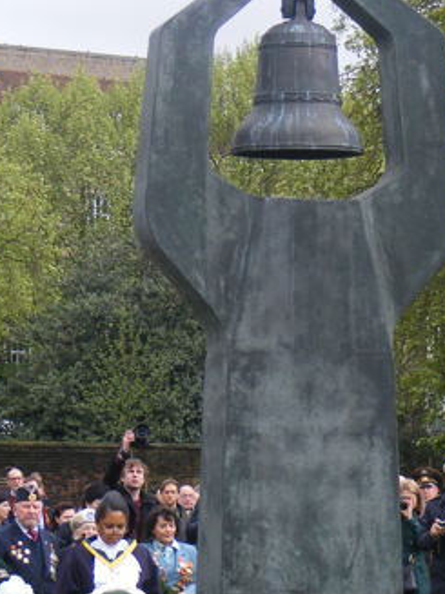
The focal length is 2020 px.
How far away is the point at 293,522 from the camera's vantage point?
8.90m

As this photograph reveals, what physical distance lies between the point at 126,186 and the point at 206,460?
54.7 meters

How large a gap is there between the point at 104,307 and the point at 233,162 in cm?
850

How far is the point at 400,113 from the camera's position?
925 cm

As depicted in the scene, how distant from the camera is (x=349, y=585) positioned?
29.3 ft

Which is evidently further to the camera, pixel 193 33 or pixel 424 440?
pixel 424 440

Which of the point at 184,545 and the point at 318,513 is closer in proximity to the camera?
the point at 318,513

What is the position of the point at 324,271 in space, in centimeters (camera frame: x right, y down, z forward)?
(46, -11, 909)

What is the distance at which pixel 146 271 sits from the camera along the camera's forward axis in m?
50.8

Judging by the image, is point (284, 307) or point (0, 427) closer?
point (284, 307)

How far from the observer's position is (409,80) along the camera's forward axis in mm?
9267

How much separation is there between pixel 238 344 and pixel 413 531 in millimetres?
11091

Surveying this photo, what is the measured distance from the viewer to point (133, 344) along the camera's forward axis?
48951 mm

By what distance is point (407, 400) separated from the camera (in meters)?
35.1

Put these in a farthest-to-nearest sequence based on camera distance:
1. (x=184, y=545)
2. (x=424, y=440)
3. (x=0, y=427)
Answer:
(x=0, y=427)
(x=424, y=440)
(x=184, y=545)

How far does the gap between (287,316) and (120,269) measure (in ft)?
138

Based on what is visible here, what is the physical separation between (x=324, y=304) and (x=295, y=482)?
81cm

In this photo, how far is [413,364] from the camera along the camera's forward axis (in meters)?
40.0

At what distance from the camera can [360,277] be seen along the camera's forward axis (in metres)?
9.13

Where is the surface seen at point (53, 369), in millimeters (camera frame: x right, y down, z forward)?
(-4204, 1805, 50195)

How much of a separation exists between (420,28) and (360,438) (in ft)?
6.23

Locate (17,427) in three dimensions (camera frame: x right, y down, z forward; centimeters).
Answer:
(-516, 329, 5066)

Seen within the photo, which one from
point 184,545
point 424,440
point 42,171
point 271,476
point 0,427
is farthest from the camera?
point 42,171
